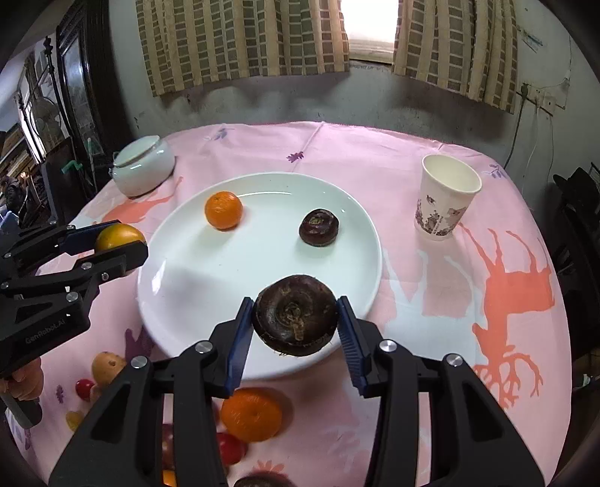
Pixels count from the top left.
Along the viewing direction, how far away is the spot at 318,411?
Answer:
14.5 centimeters
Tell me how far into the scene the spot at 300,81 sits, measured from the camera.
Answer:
73.2 centimeters
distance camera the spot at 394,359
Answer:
6.8 centimeters
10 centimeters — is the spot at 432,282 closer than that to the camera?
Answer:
Nope
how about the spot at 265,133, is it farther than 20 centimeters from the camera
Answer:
Yep
